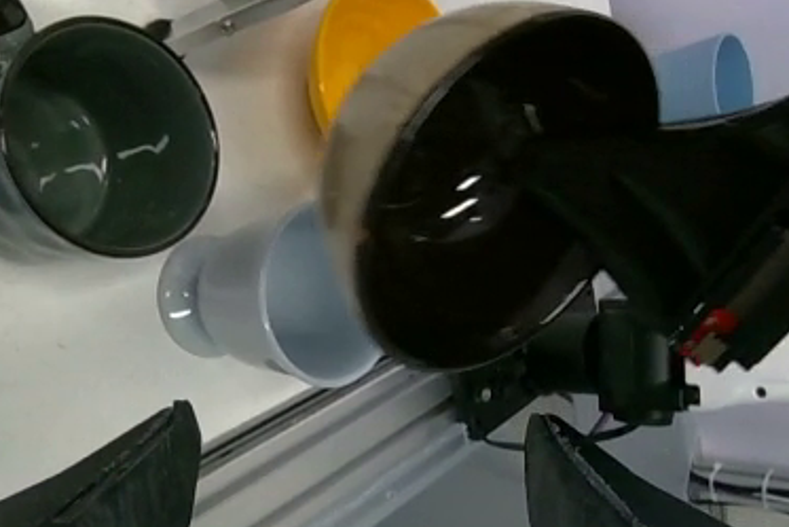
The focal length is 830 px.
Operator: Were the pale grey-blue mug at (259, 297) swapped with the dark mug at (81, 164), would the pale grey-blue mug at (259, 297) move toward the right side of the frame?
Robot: no
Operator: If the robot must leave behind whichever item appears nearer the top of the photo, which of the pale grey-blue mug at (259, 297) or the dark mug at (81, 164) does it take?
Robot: the pale grey-blue mug
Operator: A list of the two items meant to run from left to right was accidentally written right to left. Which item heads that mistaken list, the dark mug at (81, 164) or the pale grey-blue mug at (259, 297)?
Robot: the pale grey-blue mug
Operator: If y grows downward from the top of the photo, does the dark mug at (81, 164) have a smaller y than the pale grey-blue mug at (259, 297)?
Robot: yes
